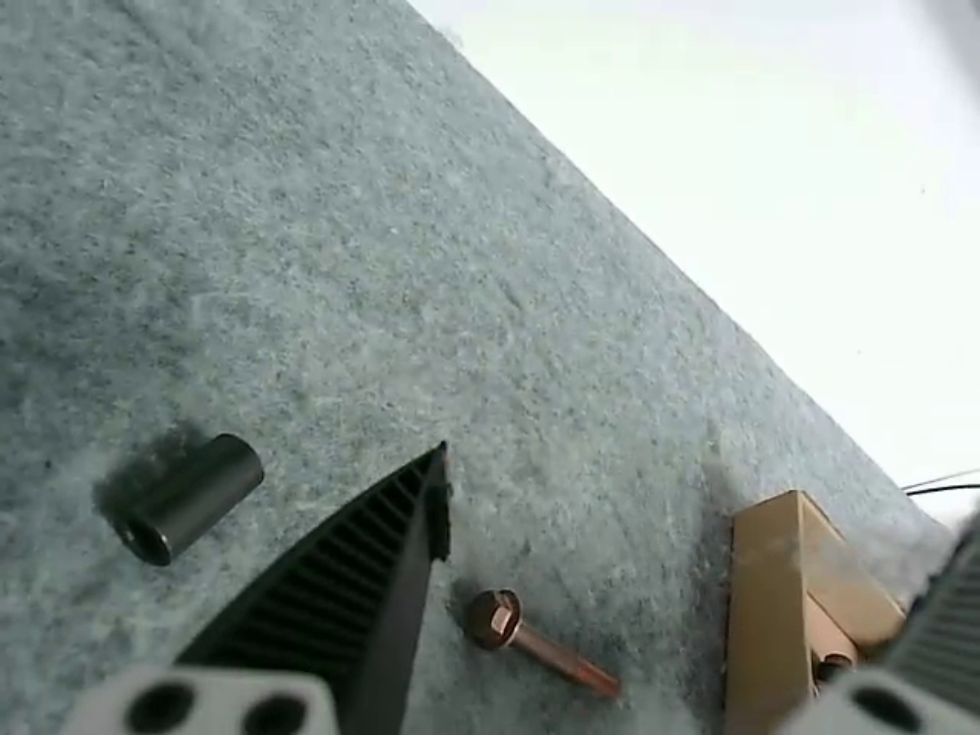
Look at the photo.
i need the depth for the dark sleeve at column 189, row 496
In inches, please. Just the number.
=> 6.5
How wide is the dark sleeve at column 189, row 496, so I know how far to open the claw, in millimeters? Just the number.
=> 19
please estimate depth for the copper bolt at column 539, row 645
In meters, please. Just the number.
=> 0.230
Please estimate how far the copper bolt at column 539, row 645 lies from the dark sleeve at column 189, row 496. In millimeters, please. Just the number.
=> 125
